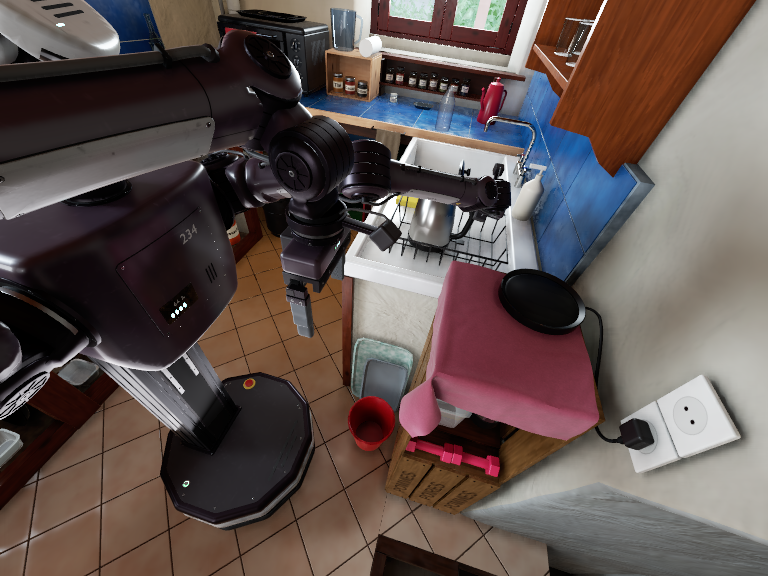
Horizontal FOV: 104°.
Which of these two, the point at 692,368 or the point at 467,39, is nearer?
the point at 692,368

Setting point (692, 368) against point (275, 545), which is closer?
point (692, 368)

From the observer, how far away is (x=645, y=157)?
67.6cm

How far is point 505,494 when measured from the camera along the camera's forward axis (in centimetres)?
89.2

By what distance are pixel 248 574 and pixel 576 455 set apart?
1.174m

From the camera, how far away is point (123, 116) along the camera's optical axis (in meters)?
0.180

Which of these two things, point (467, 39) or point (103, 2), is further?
point (467, 39)

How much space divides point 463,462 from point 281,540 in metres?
0.788

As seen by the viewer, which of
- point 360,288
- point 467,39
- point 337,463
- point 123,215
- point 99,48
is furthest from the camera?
point 467,39

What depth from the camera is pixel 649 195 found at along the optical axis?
63.0 centimetres

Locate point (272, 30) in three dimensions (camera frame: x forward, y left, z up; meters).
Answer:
(1.768, 0.658, 1.519)

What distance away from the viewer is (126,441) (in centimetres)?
129.9

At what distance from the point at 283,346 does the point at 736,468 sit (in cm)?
167.1

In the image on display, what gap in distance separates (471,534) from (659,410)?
1.079 m

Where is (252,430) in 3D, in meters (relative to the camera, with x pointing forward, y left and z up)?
(1.137, 0.499, -0.541)

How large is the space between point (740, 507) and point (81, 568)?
68.65 inches

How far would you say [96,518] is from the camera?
43.97 inches

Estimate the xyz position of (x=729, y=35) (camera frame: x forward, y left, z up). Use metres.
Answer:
(0.529, -0.610, 0.446)

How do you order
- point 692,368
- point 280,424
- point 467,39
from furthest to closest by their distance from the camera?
1. point 467,39
2. point 280,424
3. point 692,368

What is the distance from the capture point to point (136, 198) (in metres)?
0.406

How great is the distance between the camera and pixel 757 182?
1.376 ft

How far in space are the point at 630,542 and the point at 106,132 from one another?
49.74 inches

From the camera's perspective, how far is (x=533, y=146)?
1.534m
